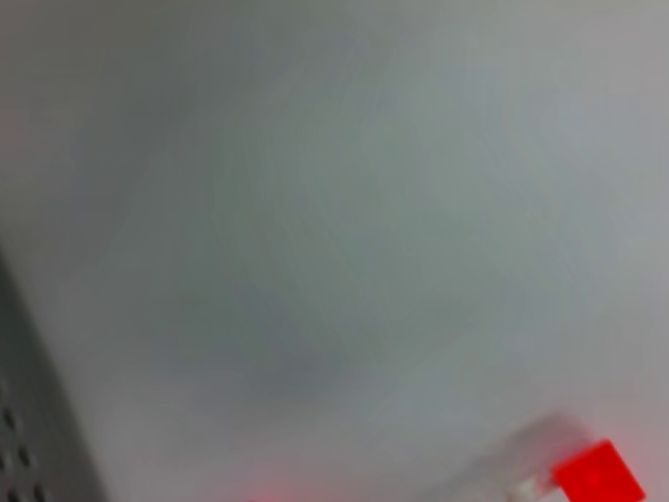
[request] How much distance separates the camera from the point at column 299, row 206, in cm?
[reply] 21.9 centimeters
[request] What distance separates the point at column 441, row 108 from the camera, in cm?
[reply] 21.6 centimeters
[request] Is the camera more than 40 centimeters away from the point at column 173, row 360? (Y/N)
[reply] N
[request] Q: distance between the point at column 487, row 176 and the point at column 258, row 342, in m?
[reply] 0.077 meters
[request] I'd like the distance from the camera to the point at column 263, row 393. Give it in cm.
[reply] 21.2 centimeters
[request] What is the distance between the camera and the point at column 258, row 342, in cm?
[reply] 21.5 centimeters
